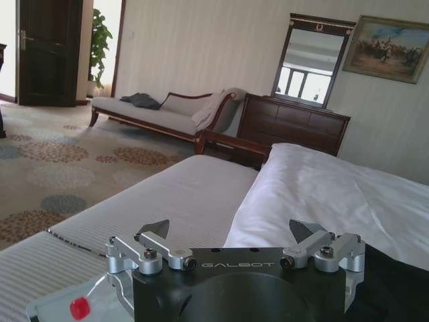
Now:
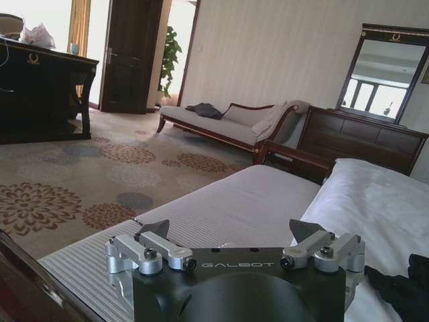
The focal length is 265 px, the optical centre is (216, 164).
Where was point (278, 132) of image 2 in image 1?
[218, 121]
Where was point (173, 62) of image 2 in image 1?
[104, 49]
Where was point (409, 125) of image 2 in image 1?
[335, 109]
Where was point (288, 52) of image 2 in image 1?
[223, 40]
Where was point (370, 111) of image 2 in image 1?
[302, 97]
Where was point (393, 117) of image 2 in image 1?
[321, 102]
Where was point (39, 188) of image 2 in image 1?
out of view
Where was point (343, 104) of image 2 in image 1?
[277, 91]
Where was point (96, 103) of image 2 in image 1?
[12, 96]
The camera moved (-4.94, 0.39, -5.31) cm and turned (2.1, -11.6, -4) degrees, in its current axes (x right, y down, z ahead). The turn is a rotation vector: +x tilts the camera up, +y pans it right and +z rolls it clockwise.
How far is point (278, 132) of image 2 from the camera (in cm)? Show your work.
Match in image 1: (218, 121)
Lens distortion: small
Without the rotation = (218, 121) rotated by (-2.1, 11.6, 4) degrees = (275, 132)
Parallax in x = 275 - 278 = -3 px, too small to triangulate
Depth by eye ≈ 298.8 cm
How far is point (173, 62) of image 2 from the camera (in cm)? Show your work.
Match in image 1: (104, 49)
Lens distortion: small
Without the rotation = (104, 49) rotated by (-2.1, 11.6, 4) degrees = (171, 61)
Parallax in x = 171 - 173 = -2 px, too small to triangulate
Depth by eye ≈ 513.4 cm
